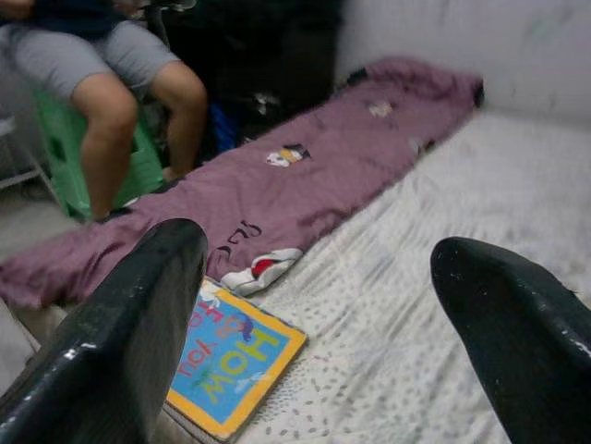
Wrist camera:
### which is nearer, the colourful book at x=236, y=356 or the point at x=244, y=164
Tell me briefly.
Looks like the colourful book at x=236, y=356.

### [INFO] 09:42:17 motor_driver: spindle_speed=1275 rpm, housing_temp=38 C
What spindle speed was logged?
The logged spindle speed was 1275 rpm.

### Distance from camera to the point at x=379, y=139: does it exceed 200 cm?
Nope.

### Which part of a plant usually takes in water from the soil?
The roots

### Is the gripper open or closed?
Open

### Give an estimate of the distance between the point at x=30, y=284 and the colourful book at x=236, y=356. Tell me briefly.
approx 32.9 cm

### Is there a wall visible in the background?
Yes, a pale one

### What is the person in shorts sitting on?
A green plastic stool

### i need the depth for the point at x=408, y=245
Tell me briefly.
Its depth is about 67.8 cm.

